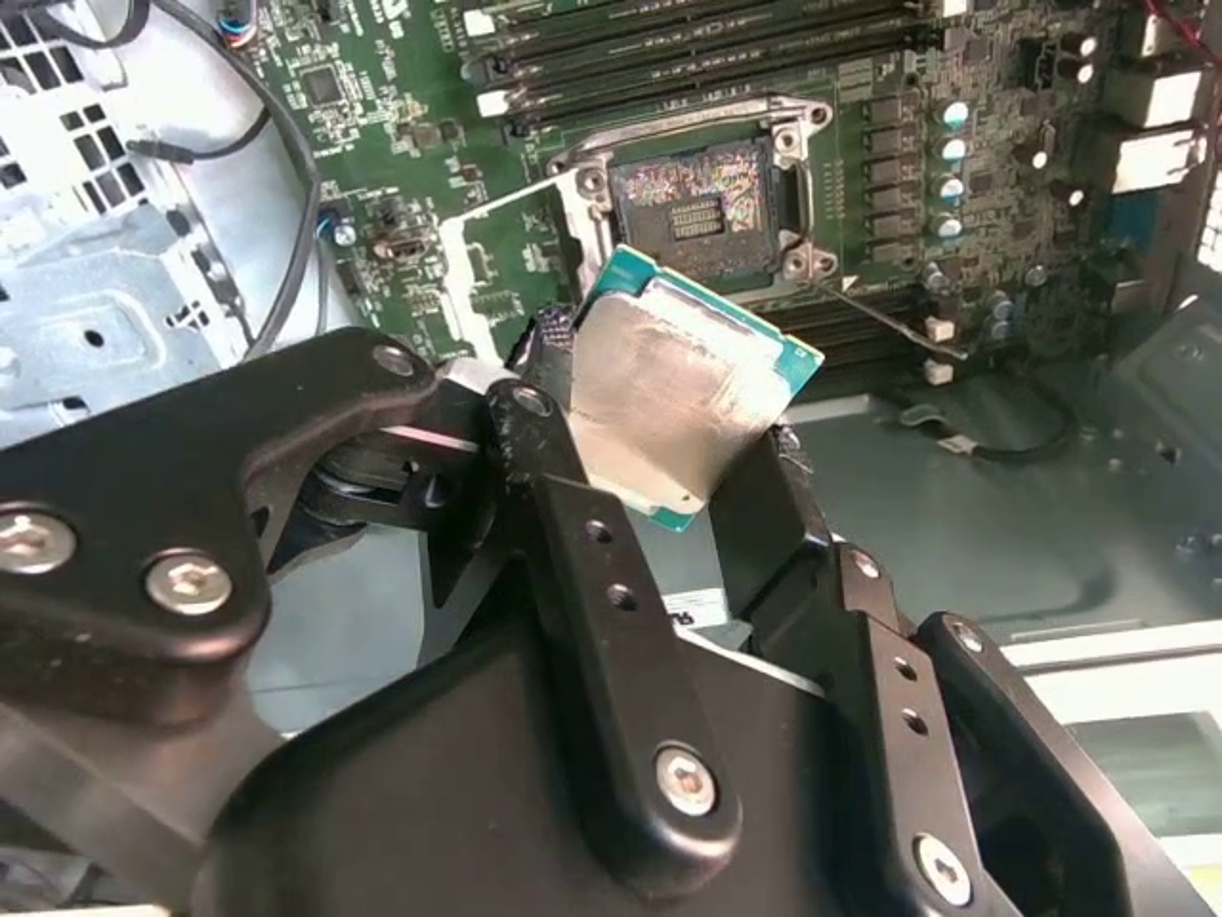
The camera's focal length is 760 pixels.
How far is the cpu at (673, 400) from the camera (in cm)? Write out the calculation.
True size ≈ 4.0 cm
Opposite edges: (571, 343), (749, 443)
Size in the image = √((749 − 571)² + (443 − 343)²) = 204 px
Depth = focal length × true size / size in the image = 760 × 4.0 / 204 = 14.9 cm
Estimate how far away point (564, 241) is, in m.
0.29
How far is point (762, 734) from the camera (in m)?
0.08
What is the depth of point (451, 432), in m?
0.11
